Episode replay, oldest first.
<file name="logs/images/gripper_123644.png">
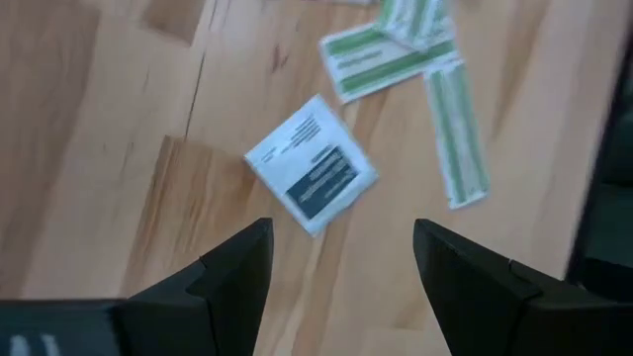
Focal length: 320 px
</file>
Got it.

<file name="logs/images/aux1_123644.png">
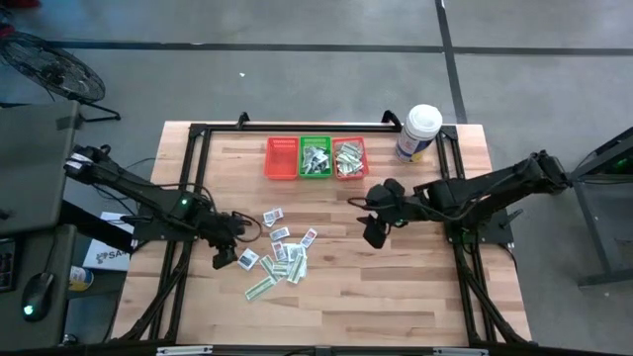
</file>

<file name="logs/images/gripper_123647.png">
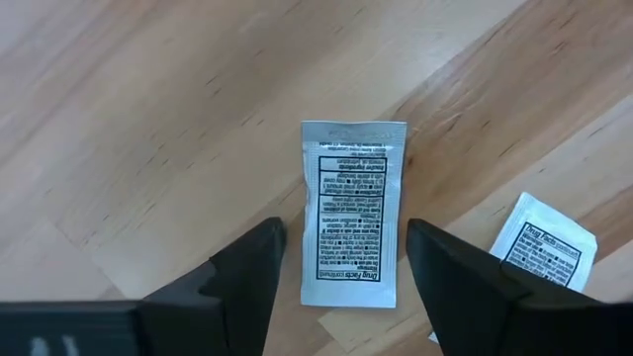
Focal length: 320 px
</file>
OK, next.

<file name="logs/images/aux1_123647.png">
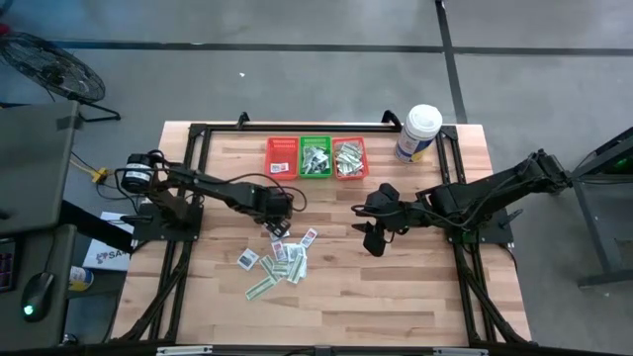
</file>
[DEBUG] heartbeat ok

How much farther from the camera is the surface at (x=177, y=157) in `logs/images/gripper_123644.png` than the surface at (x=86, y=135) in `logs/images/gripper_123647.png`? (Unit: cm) 5.7 centimeters
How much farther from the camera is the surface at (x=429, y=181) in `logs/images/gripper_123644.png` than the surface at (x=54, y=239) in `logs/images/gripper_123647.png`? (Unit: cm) 10.8 centimeters
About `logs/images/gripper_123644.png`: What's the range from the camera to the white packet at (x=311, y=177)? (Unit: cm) 16.5 centimeters
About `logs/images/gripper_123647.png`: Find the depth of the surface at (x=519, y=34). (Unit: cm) 7.2 centimeters
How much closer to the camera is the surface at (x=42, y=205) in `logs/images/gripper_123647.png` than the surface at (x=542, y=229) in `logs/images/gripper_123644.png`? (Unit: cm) 16.2 centimeters
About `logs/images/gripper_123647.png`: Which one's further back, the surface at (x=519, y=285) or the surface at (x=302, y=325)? The surface at (x=302, y=325)
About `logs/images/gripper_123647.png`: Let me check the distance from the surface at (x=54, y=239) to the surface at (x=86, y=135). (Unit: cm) 3.3 centimeters
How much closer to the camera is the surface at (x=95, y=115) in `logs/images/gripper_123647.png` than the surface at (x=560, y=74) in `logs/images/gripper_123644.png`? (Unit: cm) 16.1 centimeters
